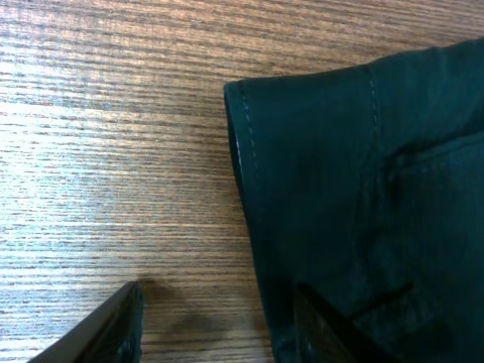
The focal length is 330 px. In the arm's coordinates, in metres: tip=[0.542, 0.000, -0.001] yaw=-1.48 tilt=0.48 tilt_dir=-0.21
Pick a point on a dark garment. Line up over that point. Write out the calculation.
Dark garment: at (386, 149)
Where the gripper would land: (213, 289)
Offset right in the image ≈ 0.059 m
Offset up in the image ≈ 0.046 m
Image right, in the arm's axes = (cos(yaw), sin(yaw)) = (cos(-1.48), sin(-1.48)) = (0.091, -0.996)
Image up, in the arm's axes = (-sin(yaw), cos(yaw)) = (0.996, 0.091)
Move = offset right * image right + offset up * image up = 0.059 * (0.091, -0.996) + 0.046 * (0.996, 0.091) = (0.051, -0.055) m
New position = tip + move = (0.542, 0.000) + (0.051, -0.055) = (0.593, -0.055) m
Length of the move = sqrt(0.051^2 + (-0.055)^2) = 0.075 m
Lined up to begin with (within 0.02 m)? 0.075 >= 0.02, so no
